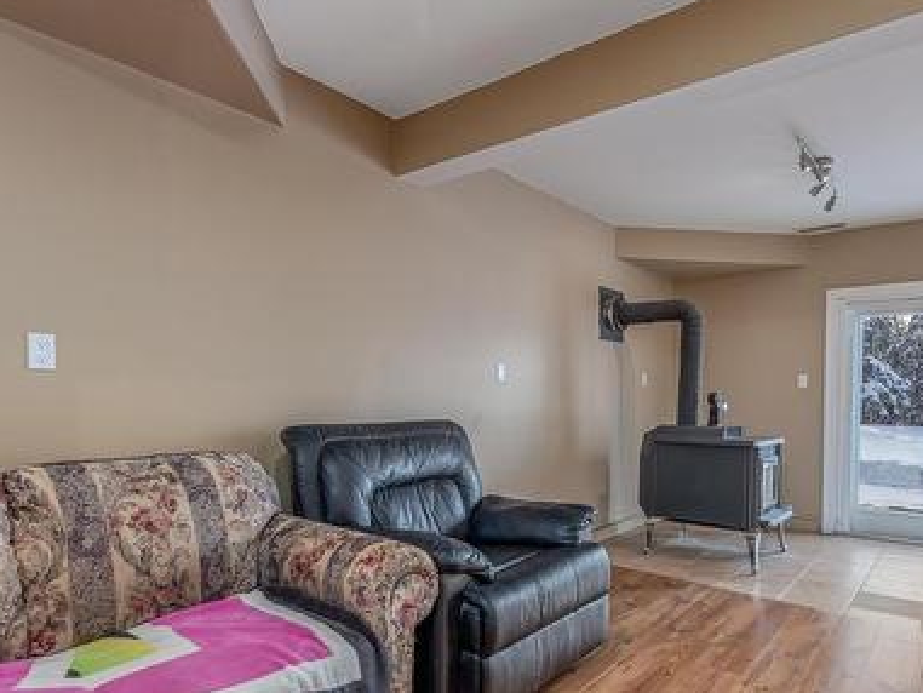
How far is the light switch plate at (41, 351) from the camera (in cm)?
194.5
